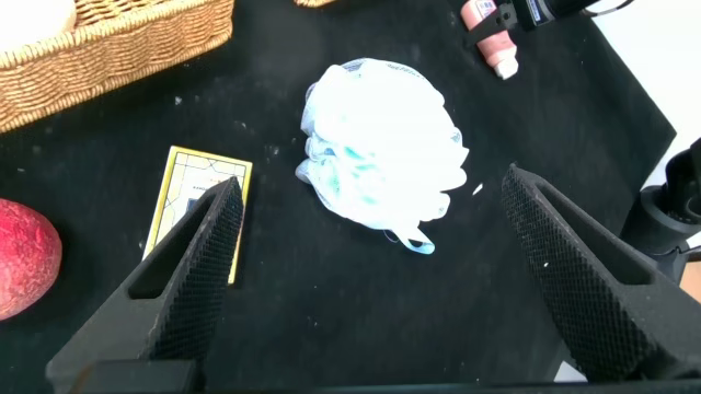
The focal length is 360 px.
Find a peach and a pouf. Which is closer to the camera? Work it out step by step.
Peach: pixel (22, 257), depth ≈ 18.3 cm
Pouf: pixel (382, 130), depth ≈ 26.0 cm
Depths: 18.3 < 26.0
Closer to the camera: peach
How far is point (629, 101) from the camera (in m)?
0.606
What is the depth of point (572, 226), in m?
0.094
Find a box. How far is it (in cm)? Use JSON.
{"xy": [202, 174], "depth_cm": 27.2}
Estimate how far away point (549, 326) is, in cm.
38.7
